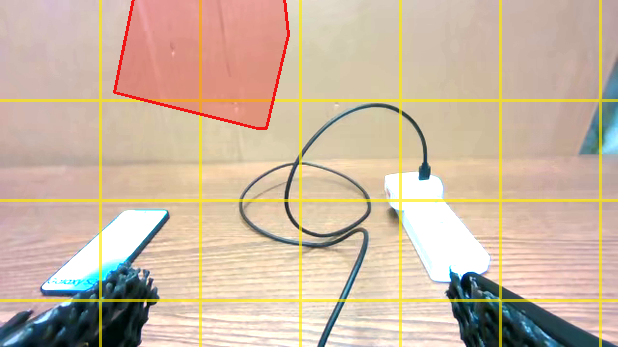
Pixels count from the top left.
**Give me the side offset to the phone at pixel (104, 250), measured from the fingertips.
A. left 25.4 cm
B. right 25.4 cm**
A

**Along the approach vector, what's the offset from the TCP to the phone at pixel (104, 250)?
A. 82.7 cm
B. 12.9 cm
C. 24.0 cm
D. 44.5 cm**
C

